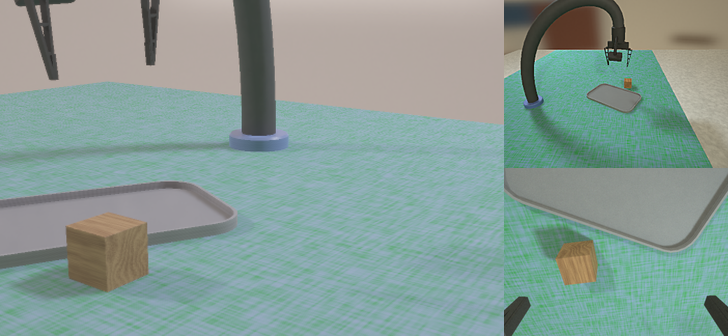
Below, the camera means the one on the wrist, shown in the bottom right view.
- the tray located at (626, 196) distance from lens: 20 cm.
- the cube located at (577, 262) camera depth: 20 cm.
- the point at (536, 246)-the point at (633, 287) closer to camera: The point at (536, 246).
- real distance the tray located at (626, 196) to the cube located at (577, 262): 11 cm.
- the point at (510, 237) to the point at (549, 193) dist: 9 cm.
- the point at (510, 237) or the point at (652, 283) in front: The point at (510, 237).
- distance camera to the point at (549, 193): 20 cm.
